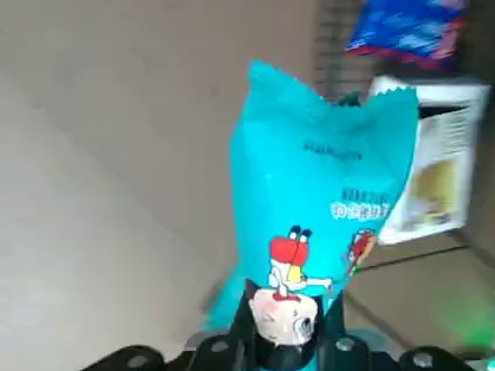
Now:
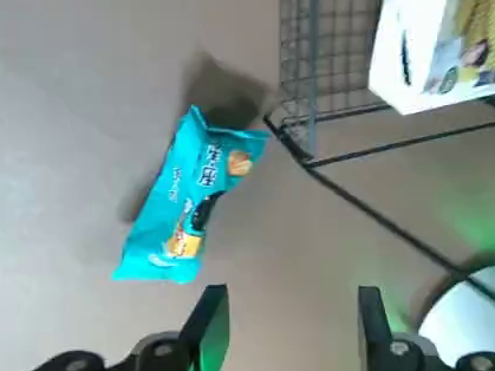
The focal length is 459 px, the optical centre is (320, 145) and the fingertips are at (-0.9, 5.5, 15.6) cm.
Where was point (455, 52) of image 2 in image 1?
[418, 206]
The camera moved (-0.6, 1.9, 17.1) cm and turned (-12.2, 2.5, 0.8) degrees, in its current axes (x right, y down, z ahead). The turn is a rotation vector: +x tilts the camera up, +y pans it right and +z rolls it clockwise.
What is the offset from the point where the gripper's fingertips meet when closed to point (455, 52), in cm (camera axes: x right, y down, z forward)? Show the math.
Same point in image 1: (418, 206)
Lens distortion: small
With the camera's turn undone = (418, 206) rotated by (12.2, -2.5, -0.8) degrees = (397, 107)
Parallax in x = 397 − 455 = -58 px
Pixels from centre = 397 − 320 = 77 px
Depth = (focal length × move right − pixels from centre × move ahead) / parallax = (459 × (-0.6) − 77 × 17.1) / (-58) = (-275.4 − 1316.7) / (-58) = -1592.1 / (-58) = 27.4 cm
Right of the camera = (x − centre x) × depth / focal length = (455 − 320) × 27.4 / 459 = 8.1 cm
Down from the camera = (y − centre y) × depth / focal length = (52 − 145) × 27.4 / 459 = -5.6 cm
From the fingertips = (right, down, depth) − fingertips = (8.1, -5.6, 27.4) − (-0.9, 5.5, 15.6) = (9.0, -11.1, 11.8) cm
Between the fingers? no
